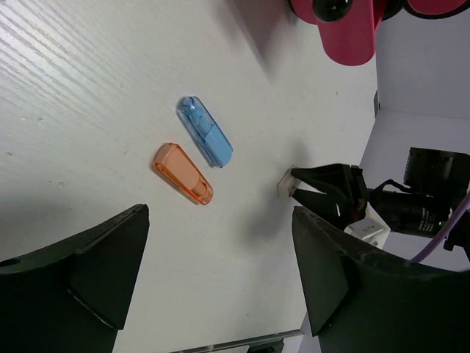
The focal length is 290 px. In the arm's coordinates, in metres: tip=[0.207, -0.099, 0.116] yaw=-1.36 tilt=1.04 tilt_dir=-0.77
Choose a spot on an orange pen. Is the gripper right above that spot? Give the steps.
Orange pen: pixel (173, 163)
Where the gripper would land: (102, 170)
Error right in the picture ≈ 0.056 m
Error up in the picture ≈ -0.008 m (as if seen from straight overhead; perspective puts the point's pixel above the landing spot)
Picture right, in the arm's axes = (cos(yaw), sin(yaw)) = (cos(-1.36), sin(-1.36)) = (0.209, -0.978)
Picture up, in the arm's axes = (-sin(yaw), cos(yaw)) = (0.978, 0.209)
Move = error right × picture right + error up × picture up = 0.056 × (0.209, -0.978) + (-0.008) × (0.978, 0.209) = (0.004, -0.056) m
Target = tip + move = (0.207, -0.099) + (0.004, -0.056) = (0.211, -0.155) m
Length of the move = √(0.004² + (-0.056)²) = 0.056 m
Lined up (within 0.02 m)? 0.056 ≥ 0.02, so no
